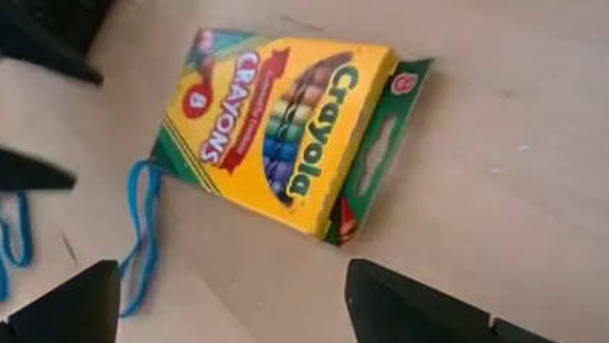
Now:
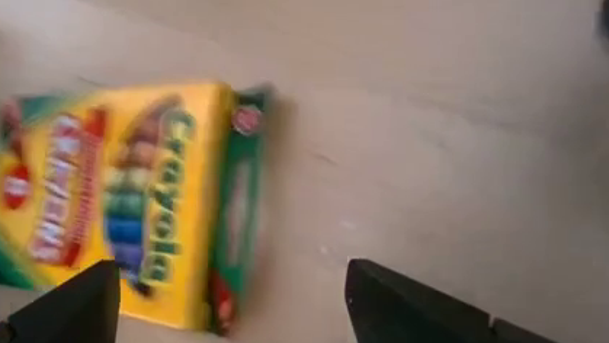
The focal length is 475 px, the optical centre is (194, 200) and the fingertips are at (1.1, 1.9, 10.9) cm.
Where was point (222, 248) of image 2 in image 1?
[353, 180]
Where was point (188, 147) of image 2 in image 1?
[348, 97]
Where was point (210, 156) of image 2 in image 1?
[366, 106]
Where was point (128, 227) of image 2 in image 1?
[285, 149]
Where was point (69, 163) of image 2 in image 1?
[245, 90]
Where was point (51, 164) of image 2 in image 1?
[230, 89]
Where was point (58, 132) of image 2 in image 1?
[243, 65]
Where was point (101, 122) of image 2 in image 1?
[281, 63]
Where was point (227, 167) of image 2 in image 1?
[373, 118]
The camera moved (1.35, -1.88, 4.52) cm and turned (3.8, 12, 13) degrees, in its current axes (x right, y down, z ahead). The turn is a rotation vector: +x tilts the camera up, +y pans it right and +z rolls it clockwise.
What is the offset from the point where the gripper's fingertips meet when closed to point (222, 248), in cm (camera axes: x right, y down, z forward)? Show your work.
Same point in image 1: (353, 180)
Lens distortion: small
Corrected for the turn = (353, 180) rotated by (-3.8, -12, -13) degrees = (244, 189)
Parallax in y = 189 - 248 = -59 px
Pixels from centre = 189 - 200 = -11 px
Depth = (focal length * move down - pixels from centre * move ahead) / parallax = (475 * (-1.88) - (-11) * 4.52) / (-59) = (-893 - (-49.72)) / (-59) = -843.28 / (-59) = 14.3 cm
Right of the camera = (x - centre x) * depth / focal length = (222 - 194) * 14.3 / 475 = 0.8 cm
Down from the camera = (y - centre y) * depth / focal length = (248 - 200) * 14.3 / 475 = 1.4 cm
Offset = (right, down, depth) - fingertips = (0.8, 1.4, 14.3) - (1.1, 1.9, 10.9) = (-0.3, -0.5, 3.4) cm
Would the fingertips close on that exact spot? no
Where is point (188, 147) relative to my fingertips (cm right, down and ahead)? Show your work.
Same point in image 1: (348, 97)
Lens distortion: small
Corrected for the turn = (348, 97) rotated by (-3.8, -12, -13) degrees = (221, 113)
Parallax in y = 113 - 147 = -34 px
Pixels from centre = 113 - 200 = -87 px
Depth = (focal length * move down - pixels from centre * move ahead) / parallax = (475 * (-1.88) - (-87) * 4.52) / (-34) = (-893 - (-393.24)) / (-34) = -499.76 / (-34) = 14.7 cm
Right of the camera = (x - centre x) * depth / focal length = (188 - 194) * 14.7 / 475 = -0.2 cm
Down from the camera = (y - centre y) * depth / focal length = (147 - 200) * 14.7 / 475 = -1.6 cm
Offset = (right, down, depth) - fingertips = (-0.2, -1.6, 14.7) - (1.1, 1.9, 10.9) = (-1.3, -3.5, 3.8) cm
Would the fingertips close on that exact spot? no
